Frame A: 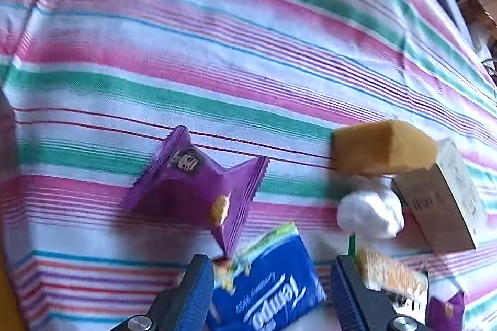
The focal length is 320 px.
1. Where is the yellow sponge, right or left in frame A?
Right
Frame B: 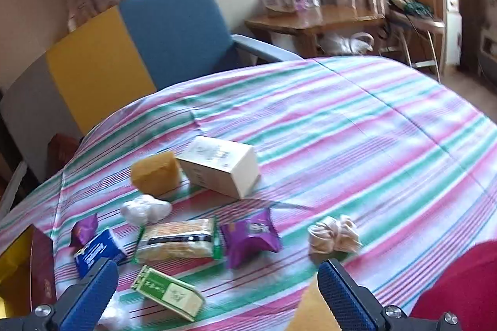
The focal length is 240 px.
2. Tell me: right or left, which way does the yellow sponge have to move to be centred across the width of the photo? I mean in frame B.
Right
